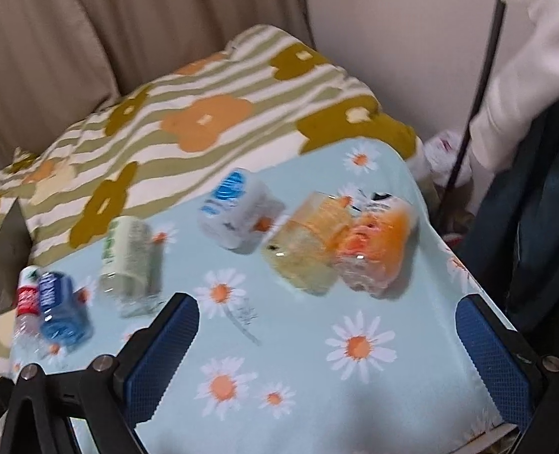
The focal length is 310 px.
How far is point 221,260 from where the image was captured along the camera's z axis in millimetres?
354

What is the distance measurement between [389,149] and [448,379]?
278mm

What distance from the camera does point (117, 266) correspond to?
31.0cm

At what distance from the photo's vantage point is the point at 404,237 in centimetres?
26.4

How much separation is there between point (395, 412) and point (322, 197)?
0.212m

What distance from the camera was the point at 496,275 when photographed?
0.271 metres

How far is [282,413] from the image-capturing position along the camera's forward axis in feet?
0.785

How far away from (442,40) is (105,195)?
100.3cm

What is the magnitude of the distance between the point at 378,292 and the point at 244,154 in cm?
42.9

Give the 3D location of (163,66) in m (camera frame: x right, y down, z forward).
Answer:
(-0.603, -0.775, 1.292)

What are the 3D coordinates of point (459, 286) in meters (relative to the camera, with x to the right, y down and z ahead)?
(0.149, 0.052, 0.222)

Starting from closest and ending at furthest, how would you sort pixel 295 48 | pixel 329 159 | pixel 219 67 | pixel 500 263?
pixel 500 263
pixel 329 159
pixel 295 48
pixel 219 67

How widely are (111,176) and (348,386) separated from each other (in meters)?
0.903

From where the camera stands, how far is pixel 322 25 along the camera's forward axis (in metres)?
1.130

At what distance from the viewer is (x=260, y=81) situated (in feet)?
3.106

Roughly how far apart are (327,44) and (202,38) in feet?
2.010

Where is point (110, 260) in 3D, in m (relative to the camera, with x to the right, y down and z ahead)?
(-0.196, 0.040, 0.313)

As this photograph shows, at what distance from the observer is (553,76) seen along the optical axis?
0.345 ft

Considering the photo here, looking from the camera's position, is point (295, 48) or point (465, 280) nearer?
point (465, 280)

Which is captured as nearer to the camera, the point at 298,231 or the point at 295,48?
the point at 298,231

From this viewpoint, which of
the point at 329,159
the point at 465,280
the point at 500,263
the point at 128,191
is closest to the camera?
the point at 465,280

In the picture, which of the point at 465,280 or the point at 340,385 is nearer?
the point at 465,280

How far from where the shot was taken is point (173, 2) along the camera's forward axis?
107.5 centimetres
